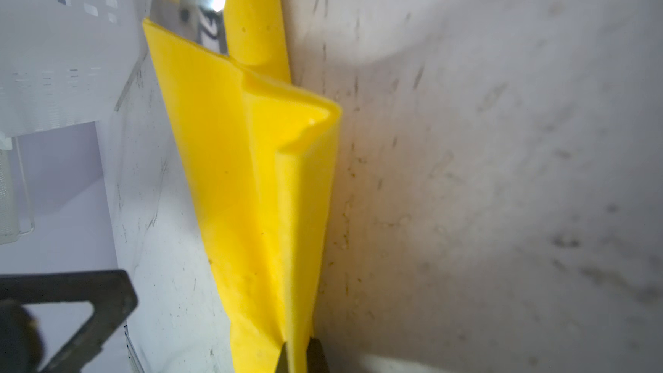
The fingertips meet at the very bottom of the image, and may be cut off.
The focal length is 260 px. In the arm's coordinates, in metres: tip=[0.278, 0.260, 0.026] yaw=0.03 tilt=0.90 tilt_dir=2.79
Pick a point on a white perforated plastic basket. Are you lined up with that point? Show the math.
White perforated plastic basket: at (40, 47)
Spot straight below the gripper: (313, 341)
Error right in the image ≈ -0.176 m
Error up in the image ≈ 0.131 m
Image right, in the arm's axes = (cos(yaw), sin(yaw)) = (cos(0.03), sin(0.03)) = (1.000, 0.030)
Image up, in the arm's axes = (-sin(yaw), cos(yaw)) = (-0.030, 1.000)
Move = error right × image right + error up × image up = -0.176 × (1.000, 0.030) + 0.131 × (-0.030, 1.000) = (-0.180, 0.126) m
Goal = tip + move = (0.278, 0.260) + (-0.180, 0.126) = (0.098, 0.386) m
Length of the move = √((-0.180)² + 0.126²) = 0.220 m
Lined up (within 0.02 m)? 0.220 ≥ 0.02, so no
